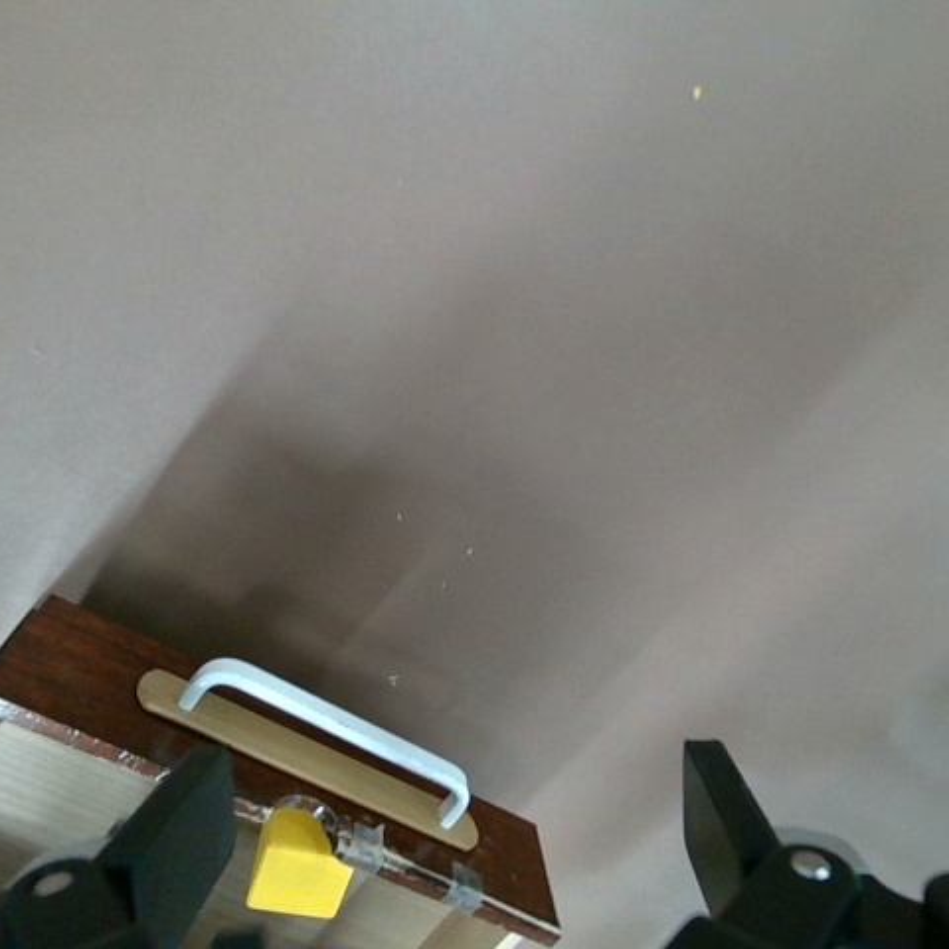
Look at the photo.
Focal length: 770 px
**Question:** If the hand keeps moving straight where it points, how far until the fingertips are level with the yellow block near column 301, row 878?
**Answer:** approximately 22.3 cm

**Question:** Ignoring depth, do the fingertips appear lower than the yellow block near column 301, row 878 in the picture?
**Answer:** no

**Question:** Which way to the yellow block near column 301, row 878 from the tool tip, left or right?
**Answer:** left

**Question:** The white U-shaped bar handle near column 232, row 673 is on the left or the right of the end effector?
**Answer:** left

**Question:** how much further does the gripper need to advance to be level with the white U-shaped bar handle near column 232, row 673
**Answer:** approximately 20.7 cm

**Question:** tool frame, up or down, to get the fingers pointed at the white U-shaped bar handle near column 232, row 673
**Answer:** down

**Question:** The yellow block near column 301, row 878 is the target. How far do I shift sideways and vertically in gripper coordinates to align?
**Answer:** 9.9 cm to the left and 18.1 cm down

